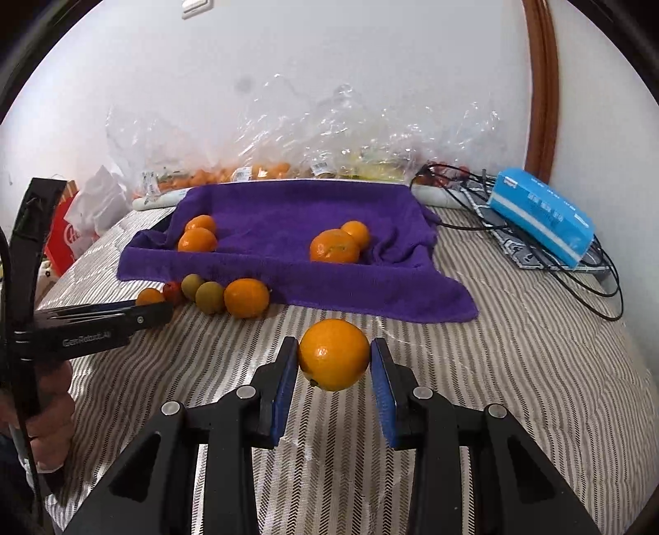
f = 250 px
Point (199,420) is less than 3 centimetres from camera, true? (yes/no) No
Need depth of point (288,183) from the camera. Use a full sentence. The z-distance from the camera to point (288,183) is 35.7 centimetres.
i need the depth for point (531,385)
Use a full sentence. Relative to the camera, point (531,385) sits at a depth of 13.0 centimetres.
Distance of point (490,295) from the lens? Use a full sentence. Along the camera's viewing axis, point (490,295) is 20.5 centimetres out.
which is nearer, point (403,462) or point (183,143)
Use a full sentence. Checking point (403,462) against point (183,143), the one with less depth is point (403,462).
Point (258,355) — depth? Use a full sentence. Looking through the camera, point (258,355) is about 16.8 centimetres away.
